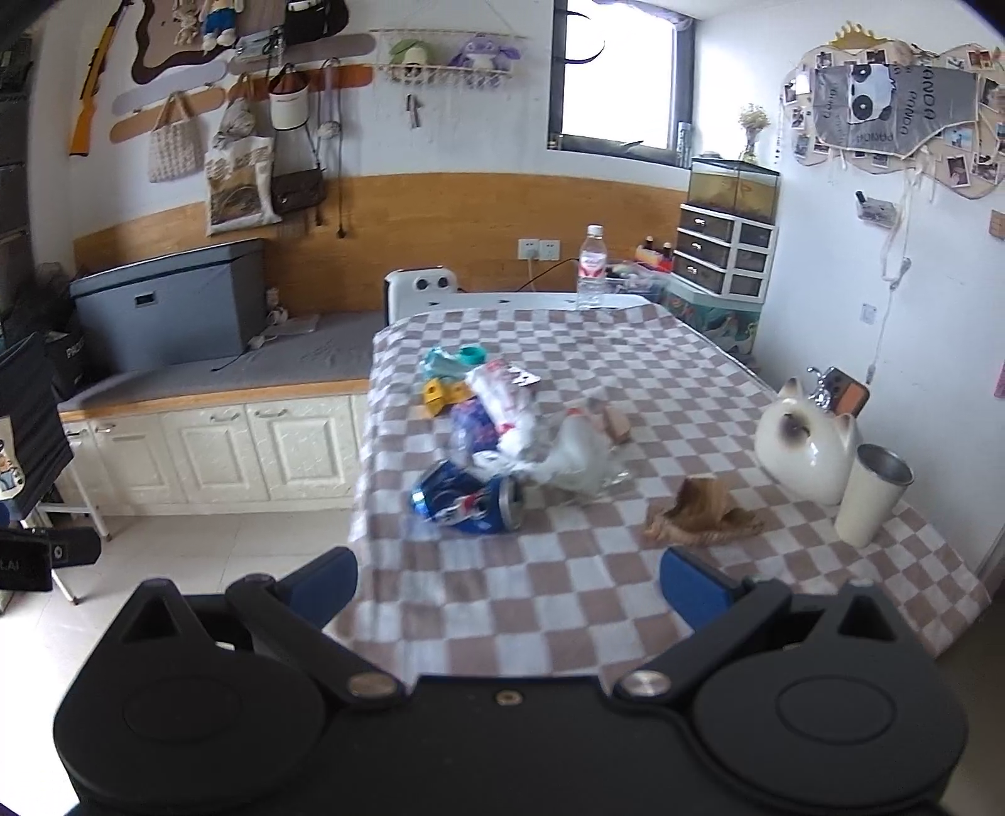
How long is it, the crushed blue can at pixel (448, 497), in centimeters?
10.5 cm

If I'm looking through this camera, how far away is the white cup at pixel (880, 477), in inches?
14.9 in

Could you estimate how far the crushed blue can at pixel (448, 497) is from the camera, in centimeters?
45.0 cm

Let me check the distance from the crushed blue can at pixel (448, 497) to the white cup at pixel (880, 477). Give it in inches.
17.9 in

